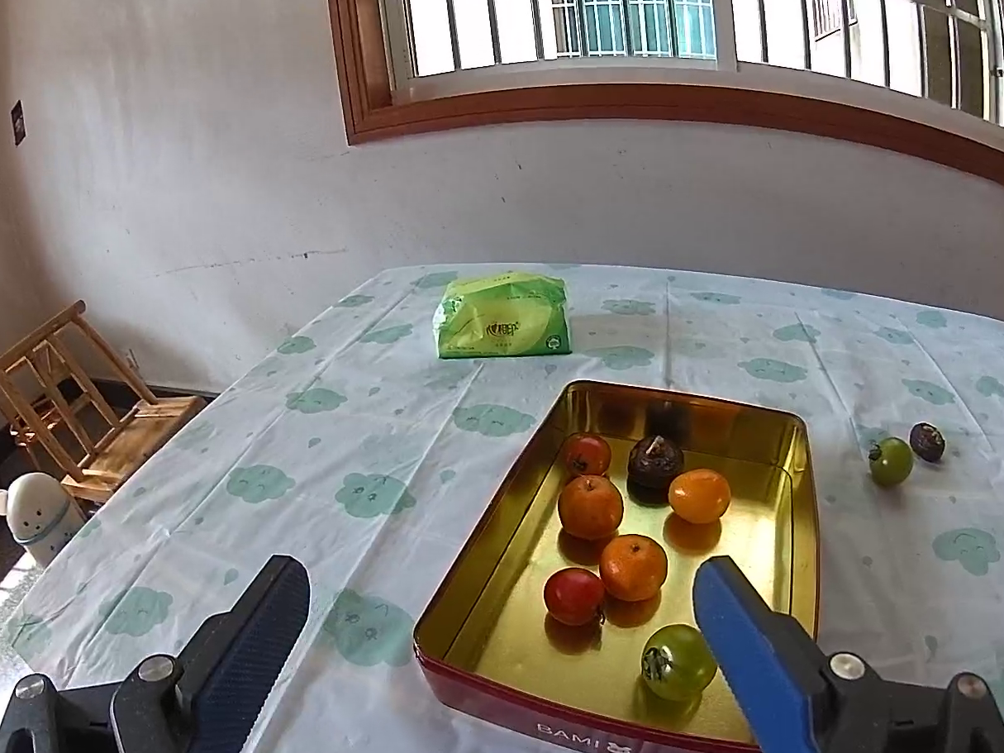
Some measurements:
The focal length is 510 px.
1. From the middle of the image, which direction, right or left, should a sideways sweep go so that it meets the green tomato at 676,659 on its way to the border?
Right
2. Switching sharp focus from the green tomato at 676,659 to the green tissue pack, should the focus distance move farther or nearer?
Farther
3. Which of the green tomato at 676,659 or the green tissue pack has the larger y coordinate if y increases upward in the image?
The green tissue pack
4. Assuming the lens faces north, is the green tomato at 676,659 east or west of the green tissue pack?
East
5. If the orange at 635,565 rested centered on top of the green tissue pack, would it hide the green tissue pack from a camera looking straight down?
No
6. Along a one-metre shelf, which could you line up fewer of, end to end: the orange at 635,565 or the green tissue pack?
The green tissue pack
